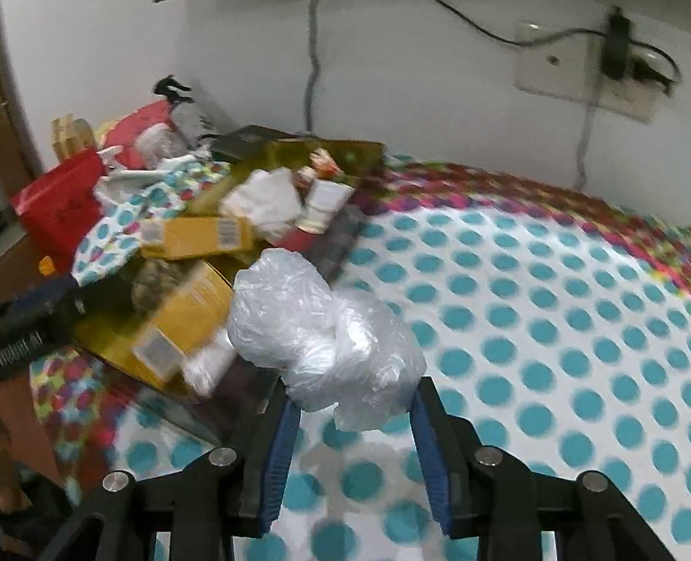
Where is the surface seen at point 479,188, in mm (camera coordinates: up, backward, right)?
(111, -405, 157)

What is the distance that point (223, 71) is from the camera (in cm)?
55.0

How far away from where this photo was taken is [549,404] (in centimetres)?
19.5

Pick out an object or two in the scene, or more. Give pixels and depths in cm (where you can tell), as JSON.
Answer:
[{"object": "crumpled clear plastic bag", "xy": [313, 330]}, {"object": "tray", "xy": [349, 152], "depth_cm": 41.2}]

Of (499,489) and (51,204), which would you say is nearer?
(499,489)

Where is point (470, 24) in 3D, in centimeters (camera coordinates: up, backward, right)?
(30.2, -33.3, 14.3)

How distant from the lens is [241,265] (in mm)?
327

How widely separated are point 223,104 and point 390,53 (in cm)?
34.6

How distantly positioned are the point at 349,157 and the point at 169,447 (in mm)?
353

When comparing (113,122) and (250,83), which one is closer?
(250,83)

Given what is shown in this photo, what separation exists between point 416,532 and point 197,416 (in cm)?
12.8

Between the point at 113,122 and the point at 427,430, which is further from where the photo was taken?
the point at 113,122

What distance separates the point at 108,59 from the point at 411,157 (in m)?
0.815

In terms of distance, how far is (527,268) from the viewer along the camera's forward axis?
291 mm

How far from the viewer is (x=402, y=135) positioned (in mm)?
480

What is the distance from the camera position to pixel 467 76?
381mm

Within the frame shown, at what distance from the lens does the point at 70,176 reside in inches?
17.53

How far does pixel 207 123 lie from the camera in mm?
594
